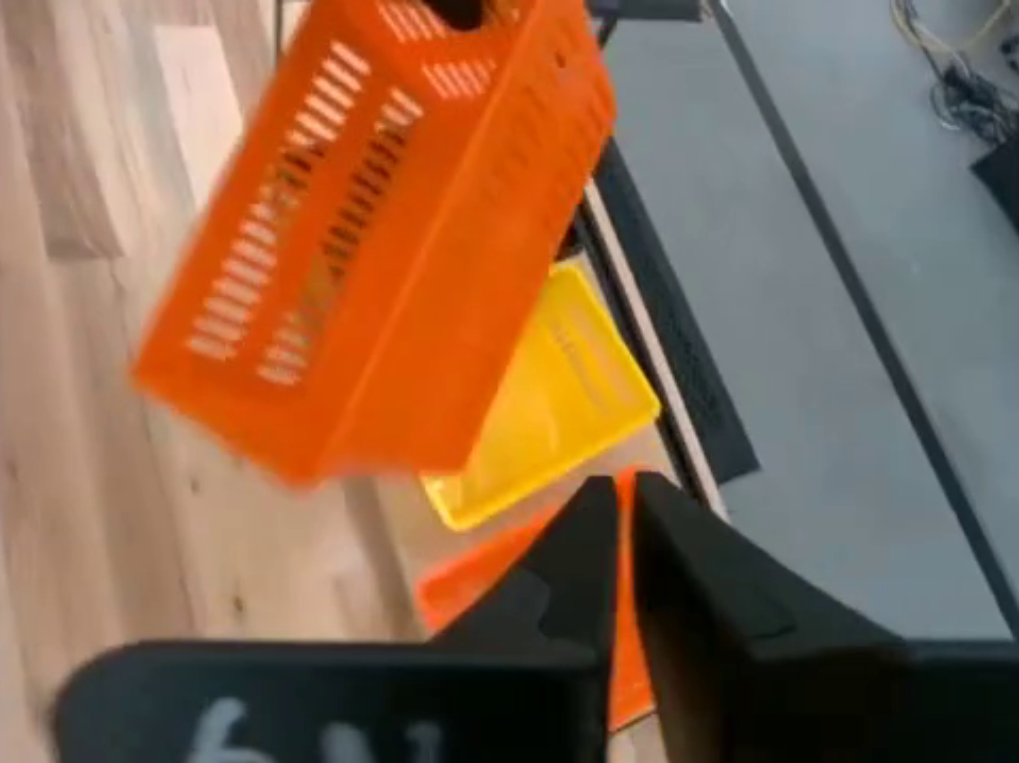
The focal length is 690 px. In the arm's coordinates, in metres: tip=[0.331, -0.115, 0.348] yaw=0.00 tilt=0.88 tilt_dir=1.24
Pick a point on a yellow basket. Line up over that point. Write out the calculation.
Yellow basket: at (545, 421)
Where the gripper would land: (354, 662)
Error right in the picture: about 0.094 m
Error up in the picture: about 0.146 m
Picture right, in the arm's axes = (cos(yaw), sin(yaw)) = (cos(0.00), sin(0.00)) = (1.000, 0.000)
Picture up, in the arm's axes = (-sin(yaw), cos(yaw)) = (0.000, 1.000)
Move = error right * picture right + error up * picture up = 0.094 * (1.000, 0.000) + 0.146 * (0.000, 1.000) = (0.094, 0.146) m
Target = tip + move = (0.331, -0.115) + (0.094, 0.146) = (0.425, 0.031) m
Distance to move = sqrt(0.094^2 + 0.146^2) = 0.174 m
Lined up already (within 0.02 m)? 0.174 >= 0.02, so no
